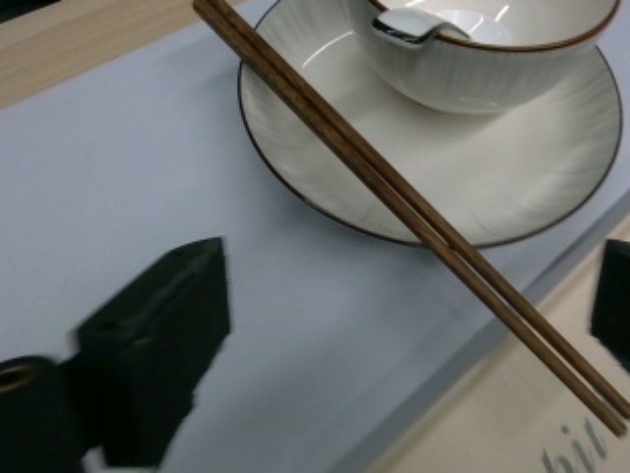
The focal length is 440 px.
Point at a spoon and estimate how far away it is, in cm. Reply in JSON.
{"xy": [405, 25], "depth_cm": 15.7}
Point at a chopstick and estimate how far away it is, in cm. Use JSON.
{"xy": [486, 282], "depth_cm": 16.4}
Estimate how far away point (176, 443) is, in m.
0.162
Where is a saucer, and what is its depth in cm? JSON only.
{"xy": [510, 168], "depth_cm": 21.3}
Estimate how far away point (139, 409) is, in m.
0.062
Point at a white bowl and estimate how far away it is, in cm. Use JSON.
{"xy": [534, 29], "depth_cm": 21.5}
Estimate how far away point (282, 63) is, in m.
0.197
